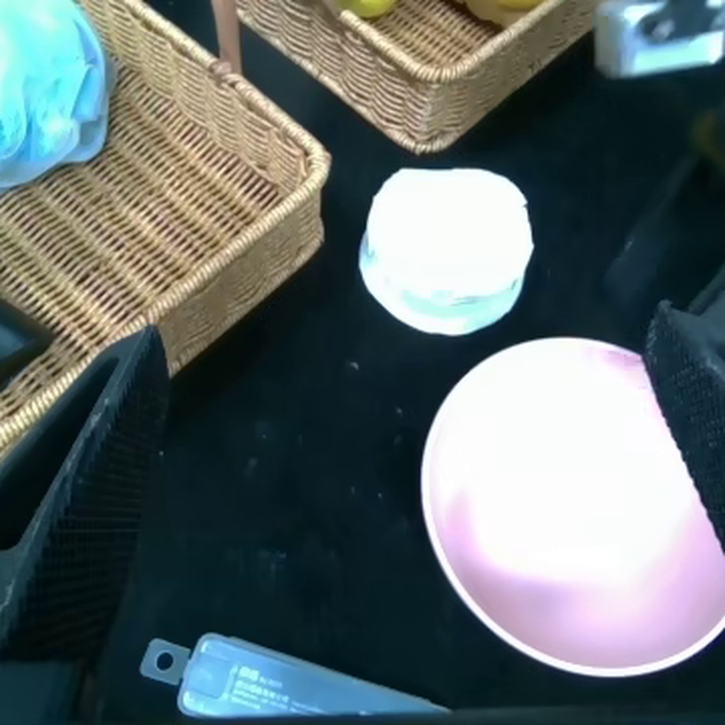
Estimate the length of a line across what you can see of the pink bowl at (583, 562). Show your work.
Actual span ≈ 14.4 cm
Edges: (496, 356), (631, 673)
Apparent span = sqrt((631 - 496)^2 + (673 - 356)^2) = 345 px
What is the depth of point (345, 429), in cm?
35.6
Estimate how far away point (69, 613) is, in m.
0.079
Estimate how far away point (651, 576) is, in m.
0.317
